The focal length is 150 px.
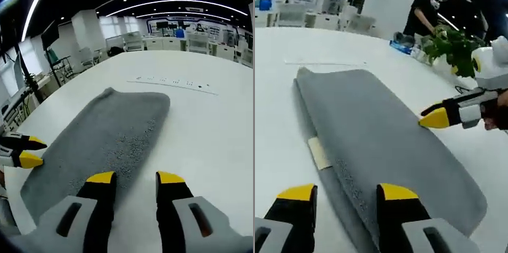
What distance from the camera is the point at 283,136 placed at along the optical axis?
6.21 inches

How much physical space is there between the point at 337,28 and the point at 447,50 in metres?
2.255

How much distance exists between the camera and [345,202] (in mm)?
130

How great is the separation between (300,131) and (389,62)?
19.22 inches

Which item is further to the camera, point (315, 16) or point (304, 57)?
point (315, 16)

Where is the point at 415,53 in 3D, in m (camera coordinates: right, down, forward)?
(0.219, -0.429, 0.835)

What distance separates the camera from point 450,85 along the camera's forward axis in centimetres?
66.7

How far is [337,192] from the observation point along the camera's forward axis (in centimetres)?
13.5

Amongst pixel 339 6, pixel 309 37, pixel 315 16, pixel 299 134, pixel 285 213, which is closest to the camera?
pixel 285 213

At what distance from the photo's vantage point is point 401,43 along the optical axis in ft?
2.873

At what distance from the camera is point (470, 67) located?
2.053ft

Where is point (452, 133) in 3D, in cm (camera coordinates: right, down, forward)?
(16.1, 1.7, 32.0)

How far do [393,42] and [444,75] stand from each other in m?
0.392

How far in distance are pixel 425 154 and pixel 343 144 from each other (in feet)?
0.358

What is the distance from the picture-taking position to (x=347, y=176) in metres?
0.140

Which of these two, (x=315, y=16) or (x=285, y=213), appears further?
(x=315, y=16)

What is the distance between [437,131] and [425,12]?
1598mm

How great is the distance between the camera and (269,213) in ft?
0.187

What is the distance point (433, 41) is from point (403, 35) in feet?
0.874

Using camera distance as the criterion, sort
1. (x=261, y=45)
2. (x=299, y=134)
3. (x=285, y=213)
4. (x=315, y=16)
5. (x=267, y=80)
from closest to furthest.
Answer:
1. (x=285, y=213)
2. (x=299, y=134)
3. (x=267, y=80)
4. (x=261, y=45)
5. (x=315, y=16)

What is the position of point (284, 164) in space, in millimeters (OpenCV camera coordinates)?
(-98, 42, 134)

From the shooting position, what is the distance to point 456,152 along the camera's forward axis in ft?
0.889

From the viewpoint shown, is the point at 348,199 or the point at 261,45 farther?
the point at 261,45
